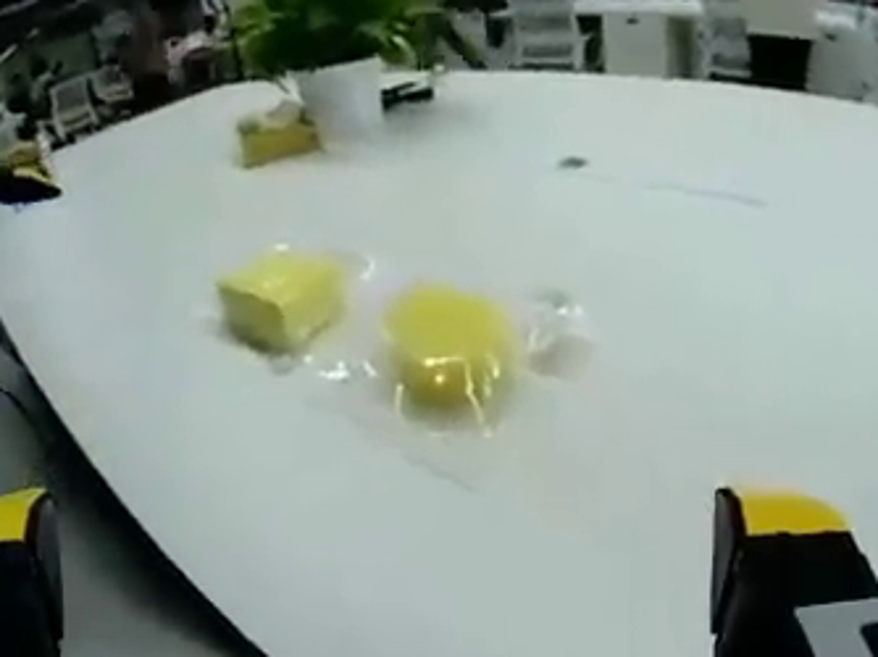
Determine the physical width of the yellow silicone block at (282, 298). 9.8 centimeters.
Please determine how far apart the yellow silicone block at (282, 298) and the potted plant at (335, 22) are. 59.1 centimeters.
